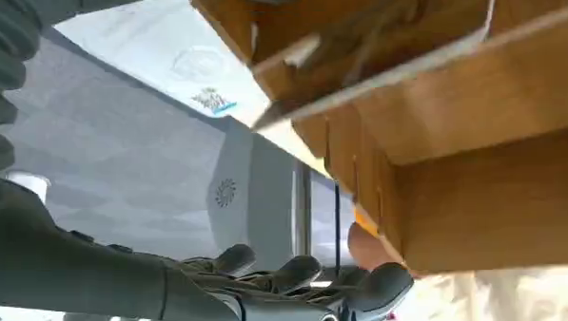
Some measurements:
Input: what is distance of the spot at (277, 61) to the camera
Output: I'd estimate 141 mm.
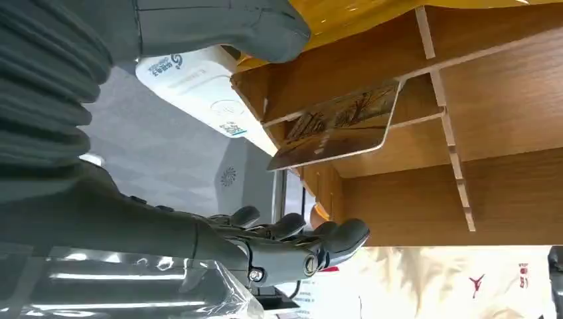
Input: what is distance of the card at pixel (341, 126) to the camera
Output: I'd estimate 125 mm.
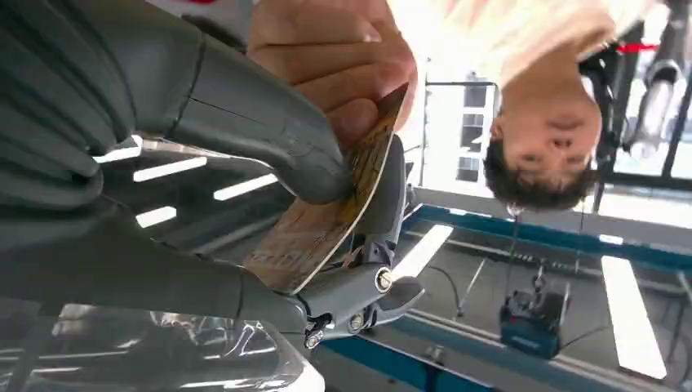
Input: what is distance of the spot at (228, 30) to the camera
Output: I'd estimate 915 mm.
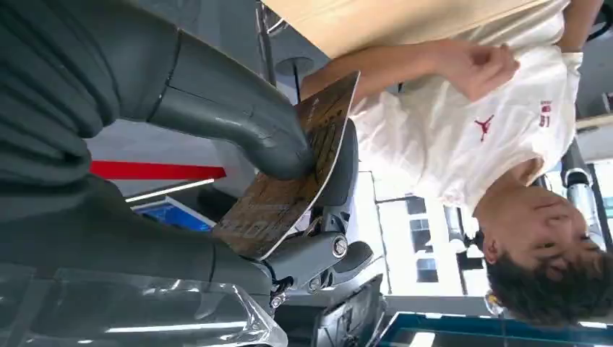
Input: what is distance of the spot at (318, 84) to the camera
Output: I'd estimate 576 mm.
